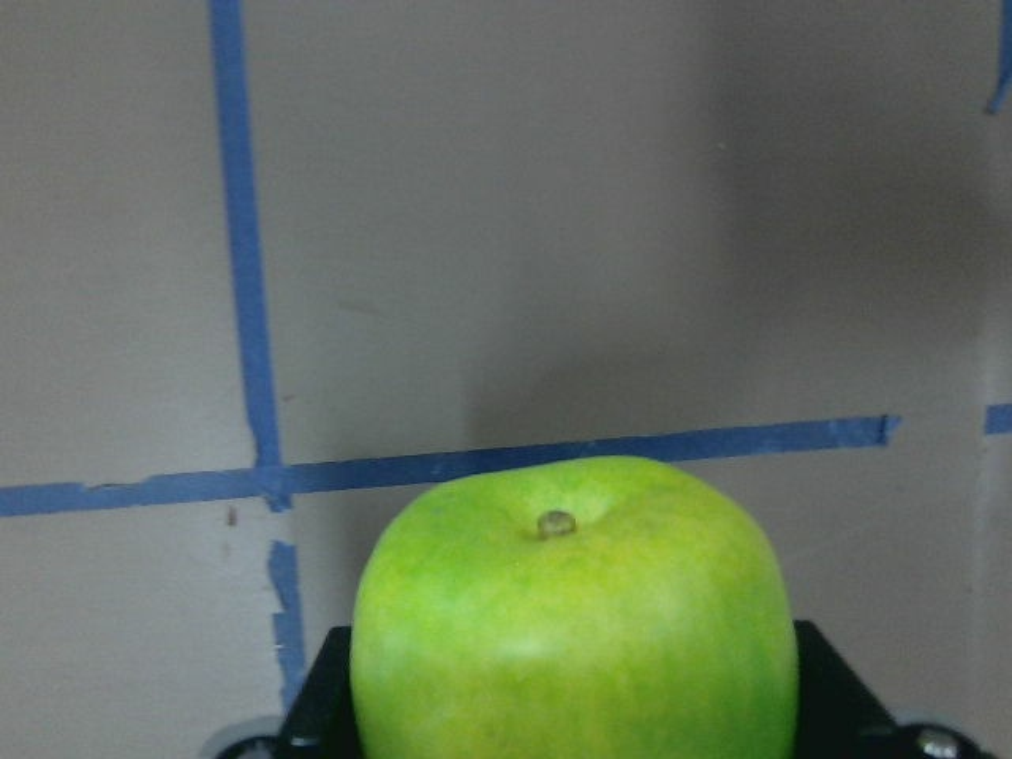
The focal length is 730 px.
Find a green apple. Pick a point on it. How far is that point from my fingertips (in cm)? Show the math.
Where the fingertips would meet: at (567, 645), depth ≈ 16.0 cm
Green apple: at (581, 607), depth ≈ 11.5 cm
Forward = object depth - fingertip depth = 11.5 - 16.0 = -4.5 cm
Right of the fingertips ≈ -0.1 cm
Down from the fingertips ≈ -2.2 cm
Straight-line distance = √(forward² + right² + down²) = √((-4.5)² + (-0.1)² + (-2.2)²) = 5.0 cm
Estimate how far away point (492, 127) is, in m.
0.23
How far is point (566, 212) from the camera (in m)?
0.23
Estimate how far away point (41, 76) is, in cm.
22.7
